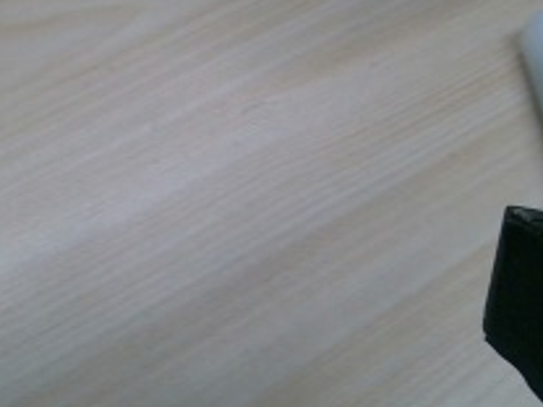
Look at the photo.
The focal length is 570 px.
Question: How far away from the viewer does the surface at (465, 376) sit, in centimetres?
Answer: 14.8 cm

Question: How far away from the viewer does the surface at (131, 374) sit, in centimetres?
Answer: 13.3 cm

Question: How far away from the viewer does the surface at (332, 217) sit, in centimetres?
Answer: 16.6 cm

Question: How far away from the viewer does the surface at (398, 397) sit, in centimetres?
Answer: 14.2 cm

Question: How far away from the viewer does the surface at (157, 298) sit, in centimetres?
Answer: 14.4 cm

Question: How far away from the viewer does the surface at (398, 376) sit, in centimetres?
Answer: 14.5 cm

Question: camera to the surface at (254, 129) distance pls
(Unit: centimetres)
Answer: 17.9 cm

